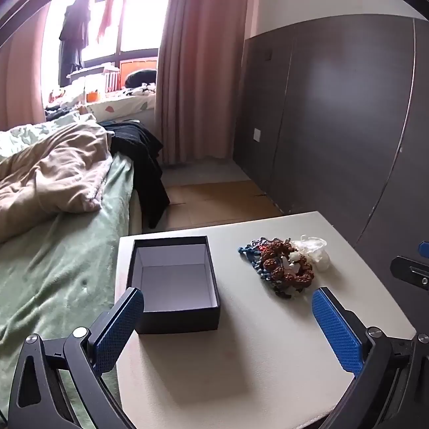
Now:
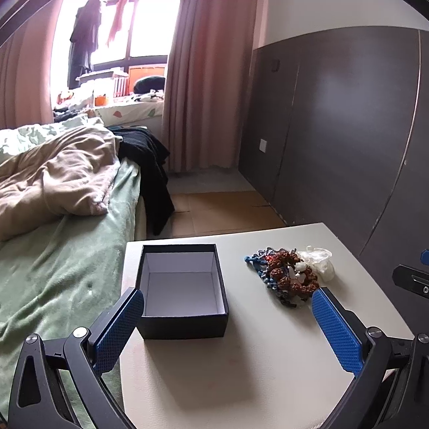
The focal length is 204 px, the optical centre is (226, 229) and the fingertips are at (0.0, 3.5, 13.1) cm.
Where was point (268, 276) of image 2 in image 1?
[262, 266]
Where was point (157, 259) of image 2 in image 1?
[149, 253]
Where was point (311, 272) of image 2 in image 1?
[306, 261]
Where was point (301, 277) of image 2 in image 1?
[295, 267]
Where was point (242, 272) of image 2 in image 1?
[235, 263]
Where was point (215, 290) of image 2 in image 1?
[208, 283]
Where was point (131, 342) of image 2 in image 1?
[129, 341]
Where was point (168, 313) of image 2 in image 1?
[161, 307]
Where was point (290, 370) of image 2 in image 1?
[286, 363]
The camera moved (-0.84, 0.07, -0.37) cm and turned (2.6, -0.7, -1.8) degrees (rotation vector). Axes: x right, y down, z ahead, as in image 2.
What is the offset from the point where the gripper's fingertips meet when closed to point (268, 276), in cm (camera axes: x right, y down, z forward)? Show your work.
Match in image 1: (262, 266)
Lens distortion: small
Without the rotation = (262, 266) rotated by (-2.6, 0.7, 1.8) degrees = (264, 277)
Disparity in x = 264 − 268 = -4 px, too small to triangulate
Depth ≈ 30.8 cm
Right of the camera ≈ 6.6 cm
Down from the camera ≈ 7.3 cm
Offset = (right, down, depth) − fingertips = (6.6, 7.3, 30.8) − (0.0, 3.5, 13.1) = (6.6, 3.8, 17.7) cm
Between the fingers? no
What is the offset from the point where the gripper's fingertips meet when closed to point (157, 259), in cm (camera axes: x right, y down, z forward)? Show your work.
Match in image 1: (149, 253)
Lens distortion: small
Without the rotation = (149, 253) rotated by (-2.6, 0.7, 1.8) degrees = (151, 260)
Disparity in x = 151 − 157 = -6 px, too small to triangulate
Depth ≈ 28.2 cm
Right of the camera ≈ -10.0 cm
Down from the camera ≈ 4.3 cm
Offset = (right, down, depth) − fingertips = (-10.0, 4.3, 28.2) − (0.0, 3.5, 13.1) = (-10.0, 0.8, 15.1) cm
Between the fingers? no
